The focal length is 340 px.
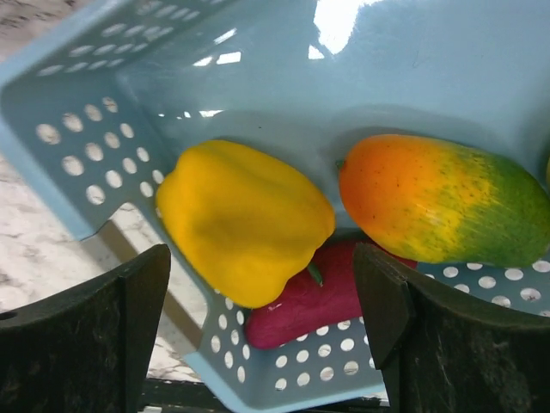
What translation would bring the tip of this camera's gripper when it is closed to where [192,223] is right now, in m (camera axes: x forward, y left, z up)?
(0.018, 0.035, 0.011)

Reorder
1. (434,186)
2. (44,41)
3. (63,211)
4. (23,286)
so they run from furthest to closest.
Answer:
1. (23,286)
2. (434,186)
3. (63,211)
4. (44,41)

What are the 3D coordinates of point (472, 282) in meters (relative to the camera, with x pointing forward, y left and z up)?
(0.204, -0.119, -0.045)

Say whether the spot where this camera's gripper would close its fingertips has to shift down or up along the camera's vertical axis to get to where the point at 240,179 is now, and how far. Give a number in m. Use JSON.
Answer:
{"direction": "up", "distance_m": 0.033}

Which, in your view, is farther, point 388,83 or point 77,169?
point 388,83

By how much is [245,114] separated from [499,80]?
0.455 feet

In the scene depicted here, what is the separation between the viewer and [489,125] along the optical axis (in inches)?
7.49

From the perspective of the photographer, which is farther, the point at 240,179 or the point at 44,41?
the point at 240,179

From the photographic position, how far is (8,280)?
0.271 metres

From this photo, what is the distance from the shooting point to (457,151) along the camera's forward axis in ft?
0.542

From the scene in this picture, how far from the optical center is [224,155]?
0.176 m

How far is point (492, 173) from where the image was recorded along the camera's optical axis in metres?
0.160

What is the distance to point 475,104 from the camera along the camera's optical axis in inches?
7.29

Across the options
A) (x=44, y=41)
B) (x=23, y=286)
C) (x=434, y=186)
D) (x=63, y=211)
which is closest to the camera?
(x=44, y=41)

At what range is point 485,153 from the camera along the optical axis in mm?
170

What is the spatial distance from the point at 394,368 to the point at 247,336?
0.428ft

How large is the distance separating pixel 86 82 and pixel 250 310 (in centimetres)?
16.4

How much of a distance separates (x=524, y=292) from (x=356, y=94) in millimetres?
147

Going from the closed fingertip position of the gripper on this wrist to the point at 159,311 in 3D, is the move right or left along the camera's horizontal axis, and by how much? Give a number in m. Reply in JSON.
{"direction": "left", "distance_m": 0.040}

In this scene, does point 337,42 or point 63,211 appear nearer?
point 63,211

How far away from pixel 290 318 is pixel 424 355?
0.129m

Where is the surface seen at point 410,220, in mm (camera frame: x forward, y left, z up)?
(163, -65, -6)

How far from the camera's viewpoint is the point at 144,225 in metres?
0.238

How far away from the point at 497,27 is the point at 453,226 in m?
0.103

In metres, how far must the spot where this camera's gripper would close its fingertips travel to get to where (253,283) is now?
0.026

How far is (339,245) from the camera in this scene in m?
0.212

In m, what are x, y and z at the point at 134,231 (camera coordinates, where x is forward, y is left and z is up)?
(0.241, 0.102, -0.016)
